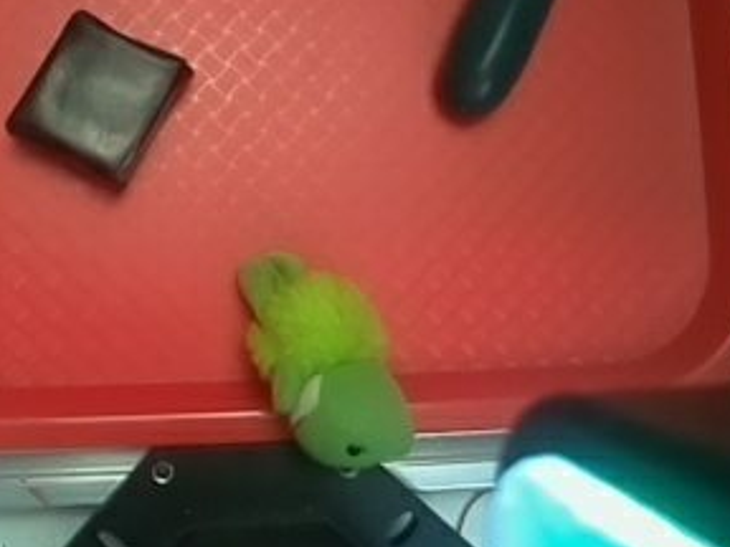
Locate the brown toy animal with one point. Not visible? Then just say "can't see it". can't see it
Does this frame include the green animal? Answer yes or no. yes
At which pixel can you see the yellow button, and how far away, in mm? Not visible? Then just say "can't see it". can't see it
How far into the scene is the surface at (447,229), counting from the camera? Roughly is fine. 302 millimeters
